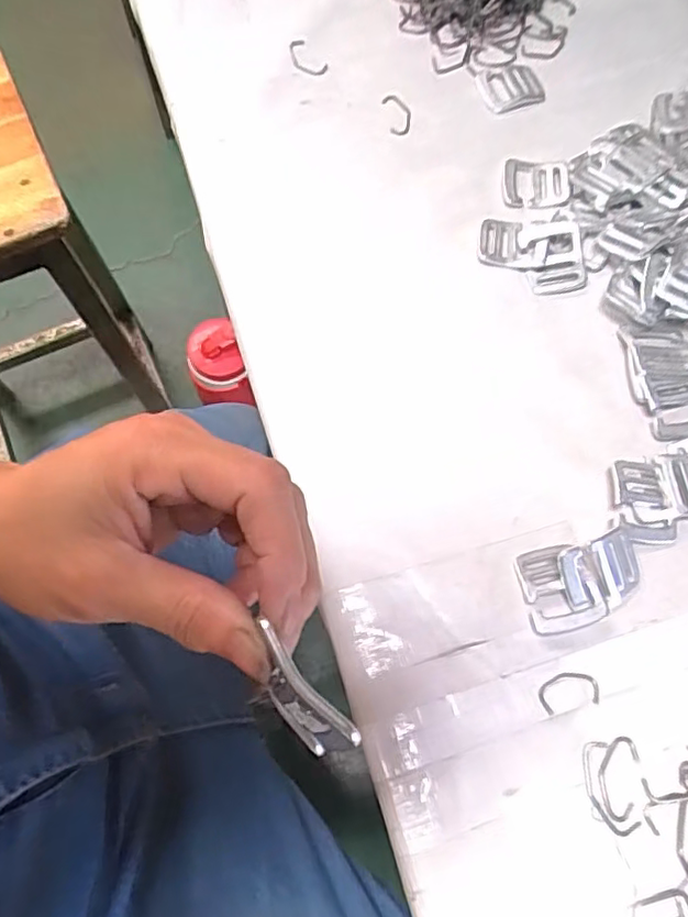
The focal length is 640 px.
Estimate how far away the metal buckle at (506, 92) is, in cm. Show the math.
Opposite edges: (481, 96), (540, 80)
Physical size ≈ 4.6 cm
Apparent size = √((540 − 481)² + (96 − 80)²) = 61 px
Distance = focal length × physical size ÷ apparent size = 640 × 4.6 ÷ 61 = 48.3 cm
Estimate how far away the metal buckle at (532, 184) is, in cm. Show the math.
Opposite edges: (502, 184), (570, 184)
Physical size ≈ 4.8 cm
Apparent size = 570 − 502 = 68 px
Distance = focal length × physical size ÷ apparent size = 640 × 4.8 ÷ 68 = 45.2 cm
